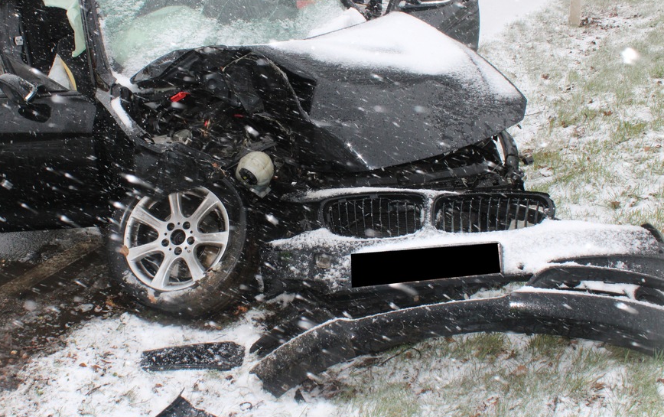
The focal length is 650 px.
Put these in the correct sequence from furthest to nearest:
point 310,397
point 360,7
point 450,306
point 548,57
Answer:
1. point 548,57
2. point 360,7
3. point 310,397
4. point 450,306

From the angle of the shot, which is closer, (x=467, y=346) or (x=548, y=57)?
(x=467, y=346)

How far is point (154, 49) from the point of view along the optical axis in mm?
3308

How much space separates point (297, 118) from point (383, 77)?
1.55ft

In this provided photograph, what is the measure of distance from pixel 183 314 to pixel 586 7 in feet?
28.2

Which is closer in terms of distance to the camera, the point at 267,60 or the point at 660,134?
the point at 267,60

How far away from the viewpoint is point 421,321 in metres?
2.32

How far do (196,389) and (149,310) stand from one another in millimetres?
695

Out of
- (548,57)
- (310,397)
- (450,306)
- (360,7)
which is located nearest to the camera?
(450,306)

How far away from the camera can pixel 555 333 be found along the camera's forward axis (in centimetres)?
233

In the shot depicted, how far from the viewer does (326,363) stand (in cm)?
246

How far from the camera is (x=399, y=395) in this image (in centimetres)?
272

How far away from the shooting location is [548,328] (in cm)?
230

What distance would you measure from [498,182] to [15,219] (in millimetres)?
2444

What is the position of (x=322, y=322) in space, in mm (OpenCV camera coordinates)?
(-41, 462, 2634)

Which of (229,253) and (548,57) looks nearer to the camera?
(229,253)

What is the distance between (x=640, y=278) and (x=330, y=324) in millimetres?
1120

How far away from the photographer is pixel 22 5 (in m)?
4.18

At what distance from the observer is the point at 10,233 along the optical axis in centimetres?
420

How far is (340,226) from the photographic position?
271 cm

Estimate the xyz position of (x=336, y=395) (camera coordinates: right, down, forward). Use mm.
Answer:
(19, 789, 2754)

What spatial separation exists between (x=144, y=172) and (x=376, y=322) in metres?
1.36

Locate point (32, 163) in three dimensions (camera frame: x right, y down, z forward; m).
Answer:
(-1.52, -0.23, 3.19)
